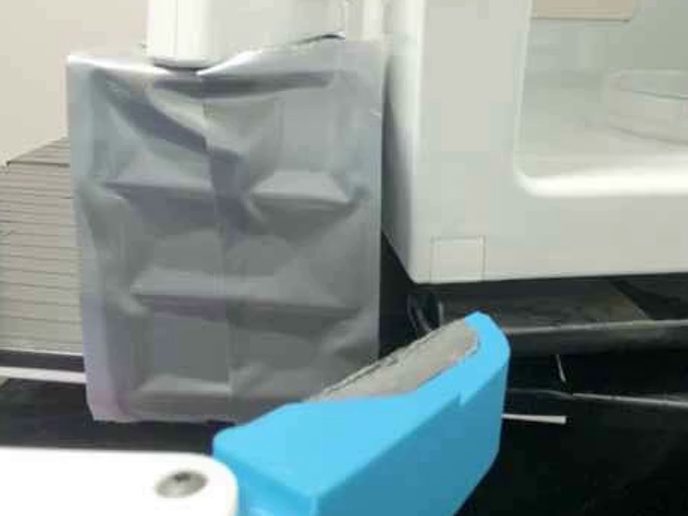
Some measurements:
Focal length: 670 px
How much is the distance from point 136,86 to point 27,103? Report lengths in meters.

0.438 m

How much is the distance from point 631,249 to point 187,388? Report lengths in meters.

0.154 m

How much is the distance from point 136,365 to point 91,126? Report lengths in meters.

0.074 m

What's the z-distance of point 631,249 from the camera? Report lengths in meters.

0.226 m

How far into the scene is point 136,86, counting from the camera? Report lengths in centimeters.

18.0 cm

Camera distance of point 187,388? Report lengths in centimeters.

21.7 cm

